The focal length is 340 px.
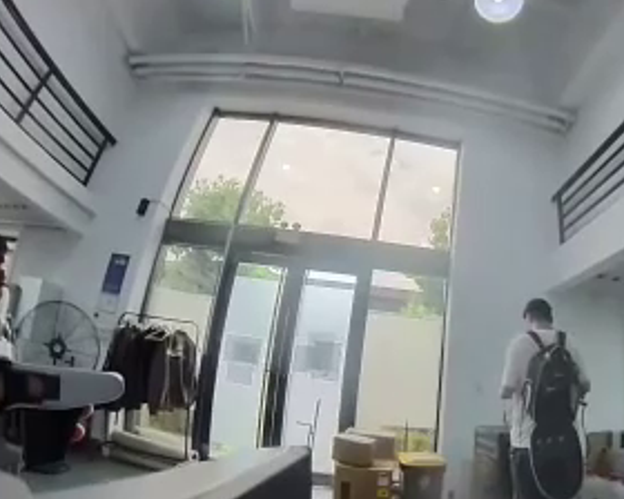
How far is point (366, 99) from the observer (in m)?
4.50

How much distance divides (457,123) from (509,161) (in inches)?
34.40

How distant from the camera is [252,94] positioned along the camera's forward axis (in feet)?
15.98

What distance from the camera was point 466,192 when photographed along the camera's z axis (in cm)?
377.0

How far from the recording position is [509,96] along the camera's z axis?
11.884ft

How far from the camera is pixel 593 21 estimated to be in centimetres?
262.8

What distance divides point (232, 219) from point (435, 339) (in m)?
2.83

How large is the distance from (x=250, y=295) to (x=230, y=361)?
76.2 cm

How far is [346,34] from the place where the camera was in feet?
15.47

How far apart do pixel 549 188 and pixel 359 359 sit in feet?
10.52

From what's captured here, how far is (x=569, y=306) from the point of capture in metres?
2.97

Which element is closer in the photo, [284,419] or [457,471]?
[457,471]

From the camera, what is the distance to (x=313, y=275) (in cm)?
402.0

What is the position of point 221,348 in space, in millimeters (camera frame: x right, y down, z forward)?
(-1036, 1055, 3907)

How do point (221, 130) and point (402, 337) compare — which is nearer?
point (402, 337)

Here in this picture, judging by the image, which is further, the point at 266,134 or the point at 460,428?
the point at 266,134

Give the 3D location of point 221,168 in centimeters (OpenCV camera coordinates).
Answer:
(-122.7, -107.1, 486.5)

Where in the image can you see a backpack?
(538, 402)
